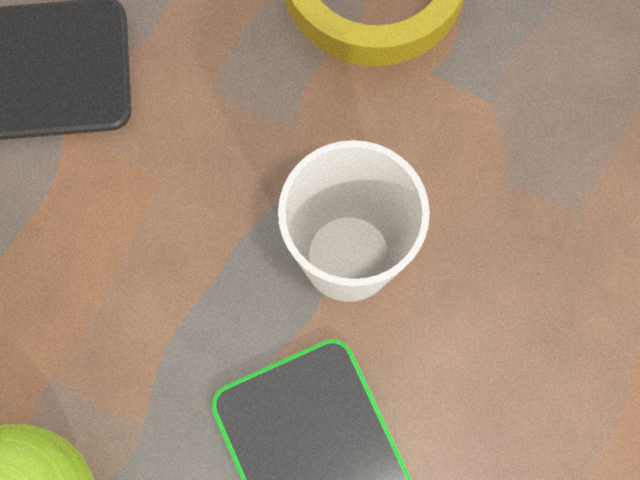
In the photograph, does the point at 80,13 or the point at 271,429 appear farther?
the point at 80,13

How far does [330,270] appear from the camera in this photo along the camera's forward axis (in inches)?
22.41

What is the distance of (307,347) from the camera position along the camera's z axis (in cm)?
56.3

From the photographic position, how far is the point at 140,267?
57.4 cm

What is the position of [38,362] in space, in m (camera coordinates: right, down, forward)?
(-0.143, 0.062, 0.561)

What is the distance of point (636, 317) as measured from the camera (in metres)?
0.57

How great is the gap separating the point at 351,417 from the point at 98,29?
9.74 inches

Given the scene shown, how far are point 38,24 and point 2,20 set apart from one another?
2.0cm

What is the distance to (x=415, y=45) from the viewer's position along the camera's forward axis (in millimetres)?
587

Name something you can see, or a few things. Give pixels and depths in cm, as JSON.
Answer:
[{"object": "cup", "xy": [353, 217], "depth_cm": 57.6}]

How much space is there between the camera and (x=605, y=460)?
55.0 centimetres

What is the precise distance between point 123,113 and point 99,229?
63mm

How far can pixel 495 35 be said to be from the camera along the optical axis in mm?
606

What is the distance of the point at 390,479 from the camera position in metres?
0.54

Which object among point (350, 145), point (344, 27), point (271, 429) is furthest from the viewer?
point (344, 27)

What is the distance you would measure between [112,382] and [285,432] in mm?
92

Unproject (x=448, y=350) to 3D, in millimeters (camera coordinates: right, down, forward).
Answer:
(65, 56, 563)

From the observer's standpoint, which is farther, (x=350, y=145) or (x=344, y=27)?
(x=344, y=27)
